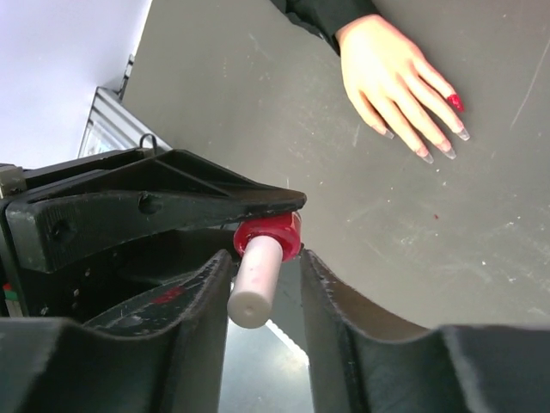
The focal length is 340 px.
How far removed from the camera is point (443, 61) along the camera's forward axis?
0.361m

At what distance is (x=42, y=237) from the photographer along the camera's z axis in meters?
0.104

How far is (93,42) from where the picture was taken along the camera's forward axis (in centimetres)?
60.9

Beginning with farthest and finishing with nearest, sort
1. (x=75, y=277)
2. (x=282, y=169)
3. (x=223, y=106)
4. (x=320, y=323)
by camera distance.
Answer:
(x=223, y=106), (x=282, y=169), (x=75, y=277), (x=320, y=323)

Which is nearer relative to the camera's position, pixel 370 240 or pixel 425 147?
pixel 425 147

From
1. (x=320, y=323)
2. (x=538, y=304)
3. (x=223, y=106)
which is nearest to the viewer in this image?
(x=320, y=323)

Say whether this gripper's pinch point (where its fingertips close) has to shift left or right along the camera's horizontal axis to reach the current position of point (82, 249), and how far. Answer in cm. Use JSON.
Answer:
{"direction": "left", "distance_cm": 6.3}

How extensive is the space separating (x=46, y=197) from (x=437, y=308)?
0.405 meters

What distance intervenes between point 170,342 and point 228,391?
0.596 metres

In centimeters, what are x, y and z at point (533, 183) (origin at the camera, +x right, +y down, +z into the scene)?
(25.8, -2.6, 33.2)

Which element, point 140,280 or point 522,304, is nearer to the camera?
point 140,280

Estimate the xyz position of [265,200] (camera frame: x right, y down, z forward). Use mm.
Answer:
(-5, -4, 163)

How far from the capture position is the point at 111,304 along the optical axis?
0.137 metres

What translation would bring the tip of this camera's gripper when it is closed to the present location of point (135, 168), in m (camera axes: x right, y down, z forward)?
(-0.060, -0.039, 0.004)

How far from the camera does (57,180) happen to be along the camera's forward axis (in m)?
0.130

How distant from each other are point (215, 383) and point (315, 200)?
14.41 inches

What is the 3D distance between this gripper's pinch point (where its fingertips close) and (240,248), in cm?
1.5

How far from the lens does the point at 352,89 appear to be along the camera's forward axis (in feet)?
1.276

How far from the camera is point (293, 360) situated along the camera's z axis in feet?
1.641

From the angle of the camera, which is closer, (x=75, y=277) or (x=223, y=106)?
(x=75, y=277)

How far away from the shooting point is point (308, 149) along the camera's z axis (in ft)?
1.493

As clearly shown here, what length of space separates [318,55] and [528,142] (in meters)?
0.257

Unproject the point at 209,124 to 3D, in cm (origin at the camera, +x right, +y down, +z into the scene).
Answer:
(-10.5, -13.6, 54.0)

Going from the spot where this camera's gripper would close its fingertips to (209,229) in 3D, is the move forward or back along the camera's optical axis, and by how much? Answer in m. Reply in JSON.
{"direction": "forward", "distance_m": 0.047}

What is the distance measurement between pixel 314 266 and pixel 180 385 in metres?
0.064

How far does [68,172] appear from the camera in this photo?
0.448ft

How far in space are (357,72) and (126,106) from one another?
0.463m
